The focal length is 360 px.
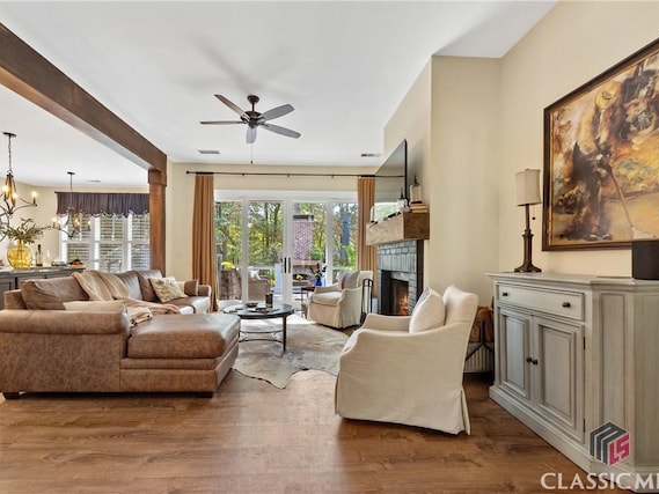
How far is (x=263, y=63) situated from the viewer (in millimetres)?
3150

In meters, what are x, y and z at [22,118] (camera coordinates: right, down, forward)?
(-3.63, -1.52, 4.04)

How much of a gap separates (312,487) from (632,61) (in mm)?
2824

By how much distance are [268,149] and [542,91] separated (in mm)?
3942

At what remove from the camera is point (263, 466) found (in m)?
1.84

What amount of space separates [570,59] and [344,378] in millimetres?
2688

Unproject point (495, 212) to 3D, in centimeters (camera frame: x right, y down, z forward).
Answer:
(150, -32, 330)

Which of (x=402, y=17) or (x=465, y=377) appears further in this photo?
(x=465, y=377)

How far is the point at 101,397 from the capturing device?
2.67 meters

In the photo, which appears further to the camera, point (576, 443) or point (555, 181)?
point (555, 181)

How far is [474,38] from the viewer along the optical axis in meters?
2.96

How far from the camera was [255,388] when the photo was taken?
2.90m

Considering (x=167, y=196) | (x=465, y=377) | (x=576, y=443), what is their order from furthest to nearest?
(x=167, y=196) → (x=465, y=377) → (x=576, y=443)

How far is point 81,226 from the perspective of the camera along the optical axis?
7737mm

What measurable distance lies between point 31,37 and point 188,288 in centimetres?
357

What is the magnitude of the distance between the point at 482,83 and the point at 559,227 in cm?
154

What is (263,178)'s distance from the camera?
6687 millimetres

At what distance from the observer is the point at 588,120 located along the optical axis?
7.77 feet

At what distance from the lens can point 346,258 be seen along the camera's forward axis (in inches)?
271

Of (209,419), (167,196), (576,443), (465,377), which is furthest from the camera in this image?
(167,196)

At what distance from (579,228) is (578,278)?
594mm

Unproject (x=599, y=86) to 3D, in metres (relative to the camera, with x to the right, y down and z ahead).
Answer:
(1.67, -1.00, 2.29)

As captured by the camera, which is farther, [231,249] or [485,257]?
[231,249]
